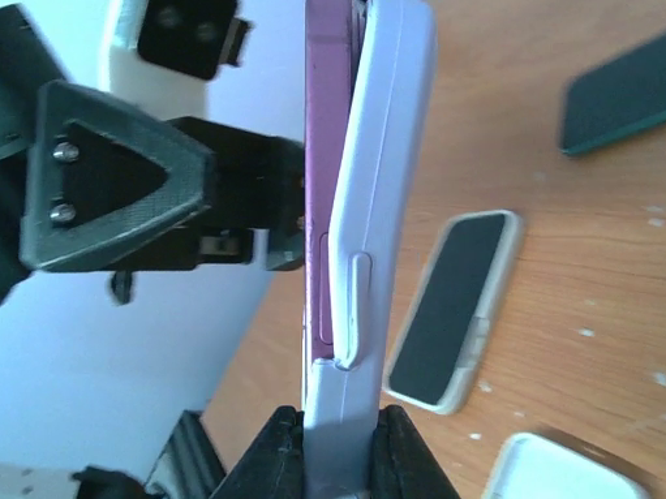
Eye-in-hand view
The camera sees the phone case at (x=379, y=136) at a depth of 7.4 centimeters.
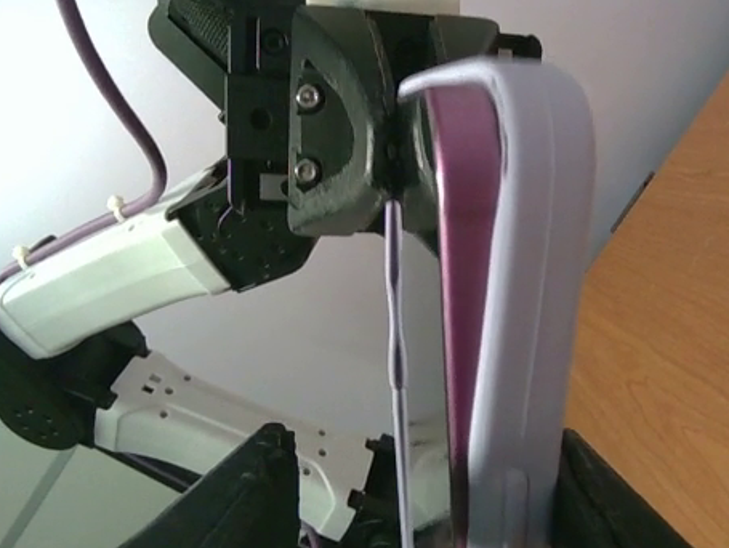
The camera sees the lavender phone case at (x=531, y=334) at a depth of 6.9 centimeters.
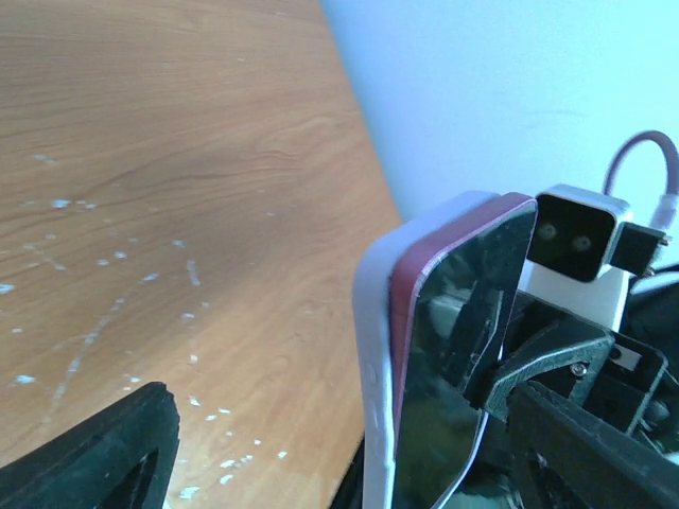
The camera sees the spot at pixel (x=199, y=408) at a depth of 28.2 centimeters.
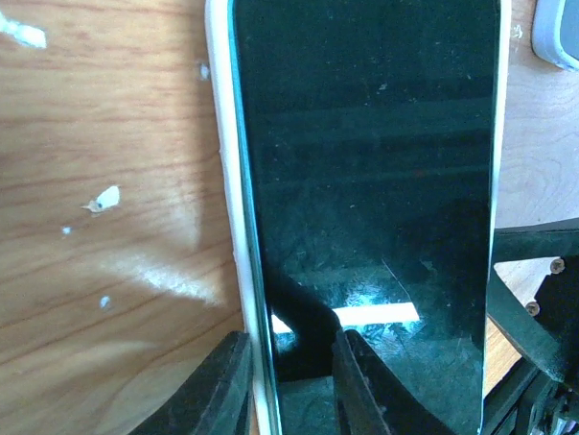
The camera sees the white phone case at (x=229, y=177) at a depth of 8.3 centimeters.
